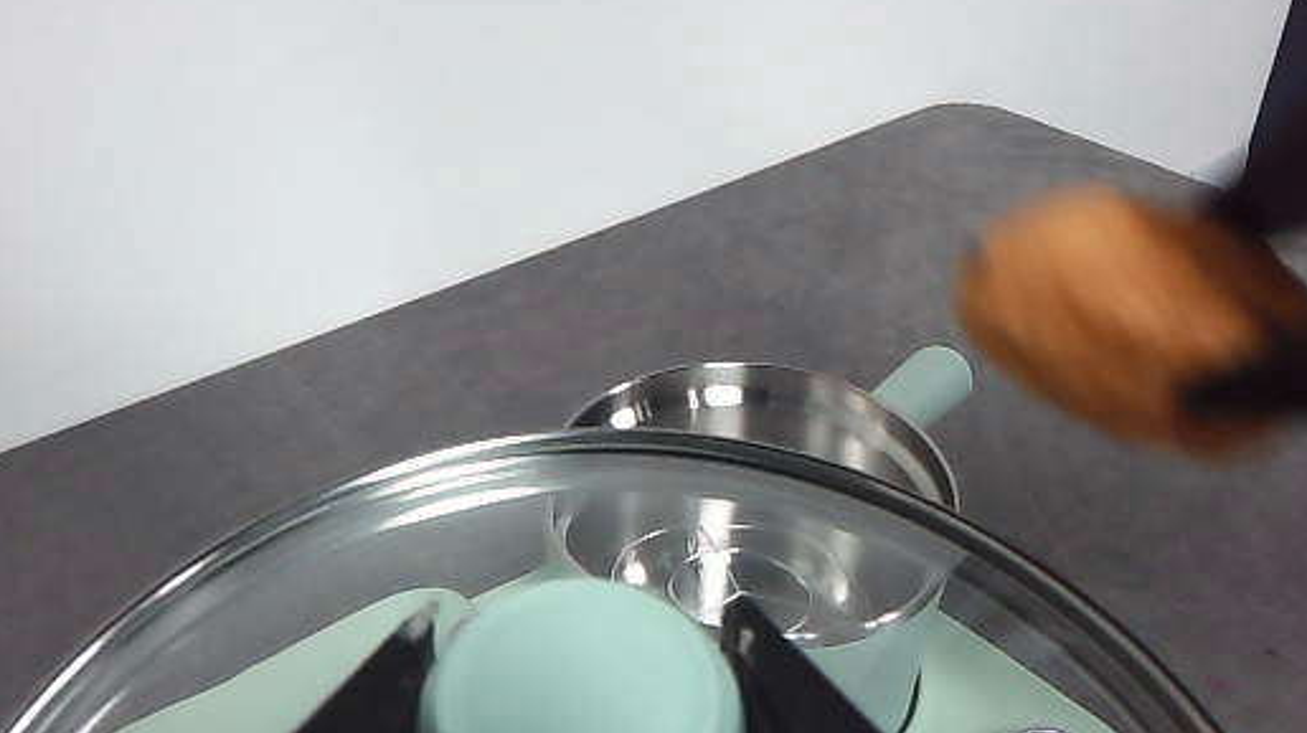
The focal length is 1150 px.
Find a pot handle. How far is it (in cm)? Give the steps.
Pixel: (930, 381)
Opposite edges: (904, 362), (951, 409)
Span in the image = √((951 - 904)² + (409 - 362)²) = 66 px
Actual span ≈ 2.9 cm
Distance from the camera = focal length × actual span / span in the image = 1150 × 2.9 / 66 = 50.5 cm
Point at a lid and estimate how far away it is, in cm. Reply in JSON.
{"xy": [201, 668], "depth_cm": 16.5}
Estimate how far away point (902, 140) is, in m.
1.01
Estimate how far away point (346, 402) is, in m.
0.72
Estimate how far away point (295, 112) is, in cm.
70.6
